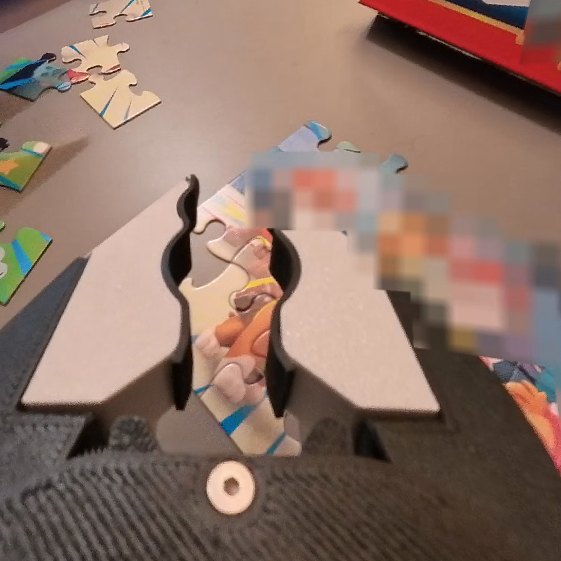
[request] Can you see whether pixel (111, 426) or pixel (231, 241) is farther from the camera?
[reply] Pixel (231, 241)
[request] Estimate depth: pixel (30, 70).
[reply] 29.4 cm
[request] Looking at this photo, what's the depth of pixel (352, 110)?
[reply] 27.5 cm
